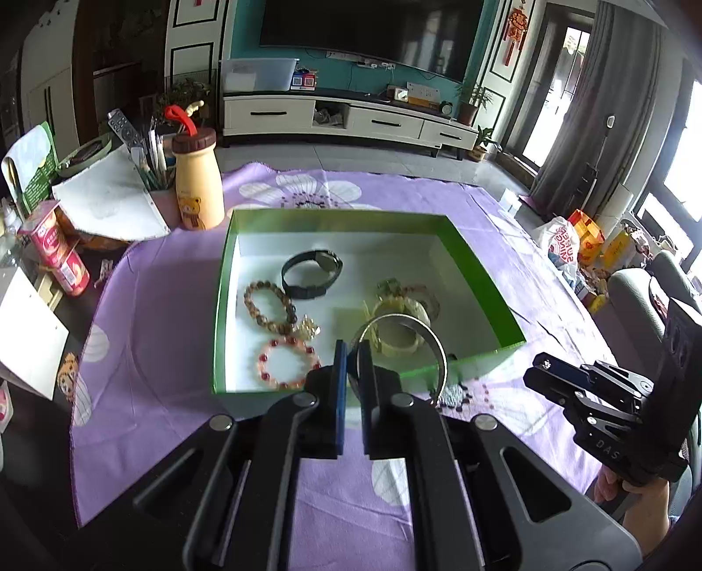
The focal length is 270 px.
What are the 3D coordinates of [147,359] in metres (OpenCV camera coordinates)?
(-0.207, 0.082, 0.208)

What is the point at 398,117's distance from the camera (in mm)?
1712

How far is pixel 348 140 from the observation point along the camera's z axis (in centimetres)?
182.3

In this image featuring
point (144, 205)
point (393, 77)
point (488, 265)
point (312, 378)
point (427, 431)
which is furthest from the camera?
point (393, 77)

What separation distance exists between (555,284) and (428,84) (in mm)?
2146

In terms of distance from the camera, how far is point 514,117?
2119 millimetres

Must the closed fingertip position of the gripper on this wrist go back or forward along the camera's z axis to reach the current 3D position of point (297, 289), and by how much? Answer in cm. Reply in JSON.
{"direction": "forward", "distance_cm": 15.8}

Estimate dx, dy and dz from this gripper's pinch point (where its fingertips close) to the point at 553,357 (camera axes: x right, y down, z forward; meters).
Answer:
(0.169, 0.031, 0.040)

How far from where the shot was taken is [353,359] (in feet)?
0.405

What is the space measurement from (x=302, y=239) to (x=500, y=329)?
25.5cm

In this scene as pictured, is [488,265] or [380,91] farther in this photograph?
[380,91]

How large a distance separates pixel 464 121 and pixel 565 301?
2.256 metres

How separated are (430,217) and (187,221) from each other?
34.7cm

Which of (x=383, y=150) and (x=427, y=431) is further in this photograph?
(x=383, y=150)

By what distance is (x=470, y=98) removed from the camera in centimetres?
188.6

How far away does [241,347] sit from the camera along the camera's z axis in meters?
0.244

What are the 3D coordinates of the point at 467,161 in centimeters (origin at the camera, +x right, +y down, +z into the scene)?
(112.2, -112.9, 226.1)

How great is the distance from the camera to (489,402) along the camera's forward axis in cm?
24.8

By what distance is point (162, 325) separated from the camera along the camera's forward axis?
0.781 feet

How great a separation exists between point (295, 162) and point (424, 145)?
109.7 centimetres

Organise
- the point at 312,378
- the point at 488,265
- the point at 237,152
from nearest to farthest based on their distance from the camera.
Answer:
1. the point at 312,378
2. the point at 488,265
3. the point at 237,152

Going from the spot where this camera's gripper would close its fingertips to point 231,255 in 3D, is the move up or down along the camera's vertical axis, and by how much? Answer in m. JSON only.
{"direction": "up", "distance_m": 0.058}

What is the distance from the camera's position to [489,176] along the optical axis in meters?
2.129

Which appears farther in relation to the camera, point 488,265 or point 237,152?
point 237,152

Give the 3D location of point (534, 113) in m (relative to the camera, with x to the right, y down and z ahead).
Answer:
(2.001, -1.799, 2.008)

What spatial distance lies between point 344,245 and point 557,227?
1.134 m

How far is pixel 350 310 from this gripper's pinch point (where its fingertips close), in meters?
0.172
